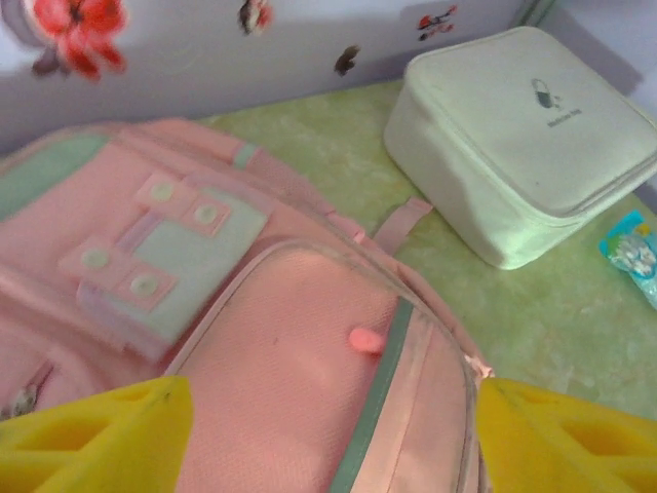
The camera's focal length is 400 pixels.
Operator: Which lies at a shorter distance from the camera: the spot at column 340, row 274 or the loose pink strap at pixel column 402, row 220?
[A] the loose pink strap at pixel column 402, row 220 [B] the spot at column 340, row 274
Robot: [B]
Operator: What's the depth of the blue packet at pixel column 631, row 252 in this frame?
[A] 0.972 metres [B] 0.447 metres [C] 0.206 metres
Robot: [B]
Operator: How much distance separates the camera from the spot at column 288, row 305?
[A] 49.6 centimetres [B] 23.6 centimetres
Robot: [B]
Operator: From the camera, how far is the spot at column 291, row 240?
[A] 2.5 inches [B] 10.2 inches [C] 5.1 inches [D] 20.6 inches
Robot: [B]
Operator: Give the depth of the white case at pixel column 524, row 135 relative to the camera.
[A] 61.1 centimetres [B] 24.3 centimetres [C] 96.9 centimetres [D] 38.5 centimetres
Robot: [D]
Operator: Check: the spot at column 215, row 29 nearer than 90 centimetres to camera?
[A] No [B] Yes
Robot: [B]
